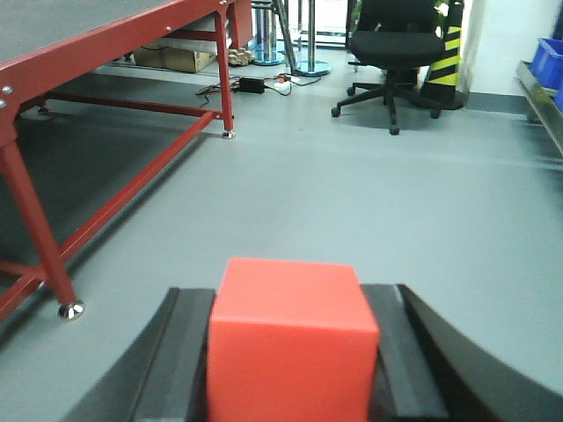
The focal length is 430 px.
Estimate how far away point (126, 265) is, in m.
1.596
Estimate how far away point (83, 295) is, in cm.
147.4
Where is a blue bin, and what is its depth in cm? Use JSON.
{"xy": [548, 59], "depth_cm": 212.4}
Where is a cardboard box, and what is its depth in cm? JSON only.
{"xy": [194, 61], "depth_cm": 343.5}
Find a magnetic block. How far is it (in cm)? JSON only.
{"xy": [294, 331], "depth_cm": 8.3}
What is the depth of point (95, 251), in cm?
166.7
